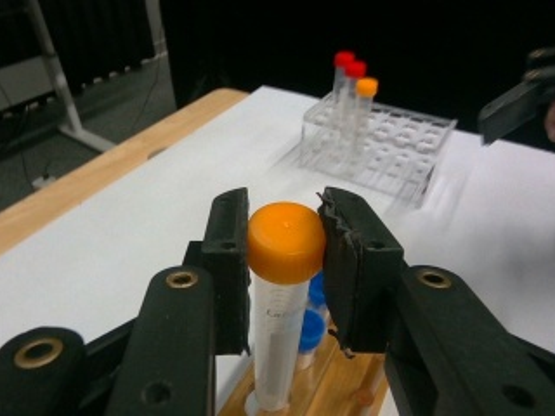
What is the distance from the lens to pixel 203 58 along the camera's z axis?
1.507 meters

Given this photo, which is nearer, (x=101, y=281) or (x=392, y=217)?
(x=101, y=281)

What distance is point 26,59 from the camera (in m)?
1.496

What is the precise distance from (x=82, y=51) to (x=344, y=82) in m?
2.208

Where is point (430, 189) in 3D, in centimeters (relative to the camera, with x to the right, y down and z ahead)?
(17.9, -2.1, 45.6)

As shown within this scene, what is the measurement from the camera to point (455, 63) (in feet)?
3.221

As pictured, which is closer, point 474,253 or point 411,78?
point 474,253

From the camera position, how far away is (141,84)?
230.8 cm

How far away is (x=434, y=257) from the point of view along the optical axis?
371 mm

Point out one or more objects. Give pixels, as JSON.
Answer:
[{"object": "orange-capped tube", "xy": [281, 286]}]

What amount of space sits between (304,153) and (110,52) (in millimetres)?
2266

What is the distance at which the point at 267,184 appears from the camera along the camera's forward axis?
1.509 ft

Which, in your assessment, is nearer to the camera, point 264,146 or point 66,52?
point 264,146

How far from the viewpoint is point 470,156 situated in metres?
0.512

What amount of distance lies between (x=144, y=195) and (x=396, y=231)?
0.939 feet

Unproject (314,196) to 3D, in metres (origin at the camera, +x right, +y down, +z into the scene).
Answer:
(0.043, -0.013, 0.444)

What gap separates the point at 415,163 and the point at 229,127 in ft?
0.896

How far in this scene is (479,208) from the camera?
1.407ft
